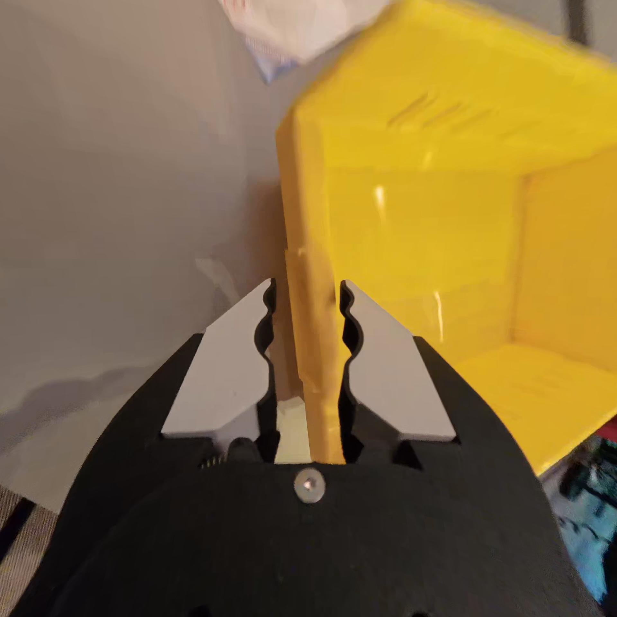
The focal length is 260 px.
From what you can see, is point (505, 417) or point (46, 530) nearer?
point (505, 417)

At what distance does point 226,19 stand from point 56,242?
5.76 inches

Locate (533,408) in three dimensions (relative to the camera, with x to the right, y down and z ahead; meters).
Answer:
(0.174, 0.078, 0.200)

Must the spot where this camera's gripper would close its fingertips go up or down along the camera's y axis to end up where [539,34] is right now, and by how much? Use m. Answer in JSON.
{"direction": "up", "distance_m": 0.244}

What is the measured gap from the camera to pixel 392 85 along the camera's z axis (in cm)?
10.2

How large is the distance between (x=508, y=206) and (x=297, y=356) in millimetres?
263

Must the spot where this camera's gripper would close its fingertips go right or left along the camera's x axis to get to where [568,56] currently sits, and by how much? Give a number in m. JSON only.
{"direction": "right", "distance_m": 0.103}

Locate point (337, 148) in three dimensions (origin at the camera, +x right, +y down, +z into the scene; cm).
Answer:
(1.6, -8.9, 14.4)

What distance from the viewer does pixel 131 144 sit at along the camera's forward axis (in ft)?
0.429

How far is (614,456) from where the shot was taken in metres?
2.490

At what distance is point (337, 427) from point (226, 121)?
0.186 meters

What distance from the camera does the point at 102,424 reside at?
0.145m

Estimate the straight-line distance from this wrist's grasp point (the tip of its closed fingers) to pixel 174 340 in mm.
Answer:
87

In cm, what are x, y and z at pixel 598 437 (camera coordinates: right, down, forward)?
(282.3, 125.4, 252.3)

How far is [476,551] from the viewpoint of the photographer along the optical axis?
4.2 cm

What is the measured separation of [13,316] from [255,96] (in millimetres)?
170

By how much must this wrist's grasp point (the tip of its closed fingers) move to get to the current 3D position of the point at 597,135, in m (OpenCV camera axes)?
(0.199, -0.104, 0.026)

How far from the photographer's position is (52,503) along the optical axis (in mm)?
141

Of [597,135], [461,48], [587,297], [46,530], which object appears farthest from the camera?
[46,530]

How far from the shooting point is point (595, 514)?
9.302 ft

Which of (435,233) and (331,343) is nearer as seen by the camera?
(331,343)

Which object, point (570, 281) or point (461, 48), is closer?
point (461, 48)

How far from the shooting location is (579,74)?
111 millimetres

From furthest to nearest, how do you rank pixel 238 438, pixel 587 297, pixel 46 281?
1. pixel 587 297
2. pixel 46 281
3. pixel 238 438

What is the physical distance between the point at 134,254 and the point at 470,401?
163 millimetres

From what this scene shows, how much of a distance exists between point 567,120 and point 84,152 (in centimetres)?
26.2

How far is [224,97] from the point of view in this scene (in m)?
0.145
